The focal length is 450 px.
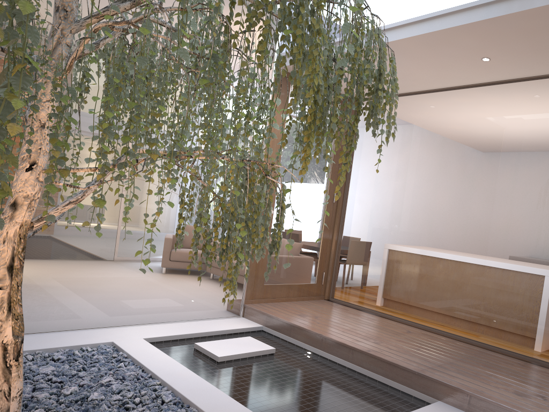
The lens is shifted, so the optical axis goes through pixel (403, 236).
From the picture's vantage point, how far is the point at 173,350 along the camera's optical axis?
357 cm

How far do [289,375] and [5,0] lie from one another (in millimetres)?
2900

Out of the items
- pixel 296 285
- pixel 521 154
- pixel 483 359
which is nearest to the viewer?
pixel 483 359

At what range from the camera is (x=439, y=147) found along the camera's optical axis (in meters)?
4.63

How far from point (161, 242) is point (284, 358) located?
1.55 meters

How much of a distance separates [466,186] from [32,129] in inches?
145

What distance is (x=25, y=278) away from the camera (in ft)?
10.9

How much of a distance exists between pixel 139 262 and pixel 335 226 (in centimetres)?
218

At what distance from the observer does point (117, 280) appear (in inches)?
149

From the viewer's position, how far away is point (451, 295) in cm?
440

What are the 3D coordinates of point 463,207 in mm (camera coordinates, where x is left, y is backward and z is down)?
(-599, -4388, -284)

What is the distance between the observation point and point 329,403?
2.92 m

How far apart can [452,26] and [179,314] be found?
3413 millimetres

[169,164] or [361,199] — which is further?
[361,199]

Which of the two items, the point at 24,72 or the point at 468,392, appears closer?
the point at 24,72

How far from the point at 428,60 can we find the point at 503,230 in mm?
1653

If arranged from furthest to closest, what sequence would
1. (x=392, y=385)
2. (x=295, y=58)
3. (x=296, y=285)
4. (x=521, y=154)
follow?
1. (x=296, y=285)
2. (x=521, y=154)
3. (x=392, y=385)
4. (x=295, y=58)

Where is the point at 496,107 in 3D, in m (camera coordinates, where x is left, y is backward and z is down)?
(-0.87, -4.23, -1.21)

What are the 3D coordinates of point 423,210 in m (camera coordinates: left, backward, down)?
(-0.23, -4.70, -0.27)

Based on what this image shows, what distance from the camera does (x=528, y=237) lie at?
3933mm

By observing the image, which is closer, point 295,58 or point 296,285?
point 295,58

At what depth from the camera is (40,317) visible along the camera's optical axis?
11.2ft

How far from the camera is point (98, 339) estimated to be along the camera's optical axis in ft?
11.3
